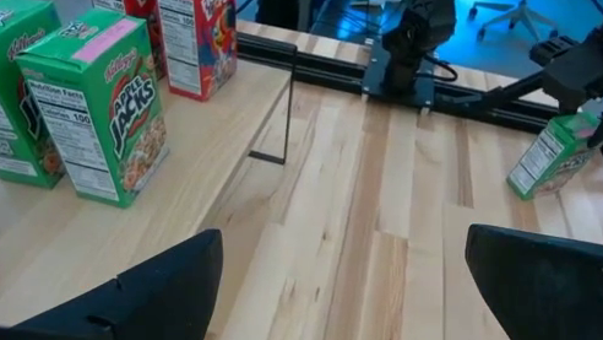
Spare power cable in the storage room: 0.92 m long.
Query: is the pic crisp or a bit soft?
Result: It's a bit soft, with the small print hard to read.
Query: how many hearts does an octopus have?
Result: An octopus has three hearts.
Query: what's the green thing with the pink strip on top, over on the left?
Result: It's a box of Apple Jacks cereal.
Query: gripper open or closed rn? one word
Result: Open
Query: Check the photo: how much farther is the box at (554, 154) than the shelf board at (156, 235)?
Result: Roughly 227 mm.
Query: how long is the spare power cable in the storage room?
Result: The spare power cable is 0.92 m long.
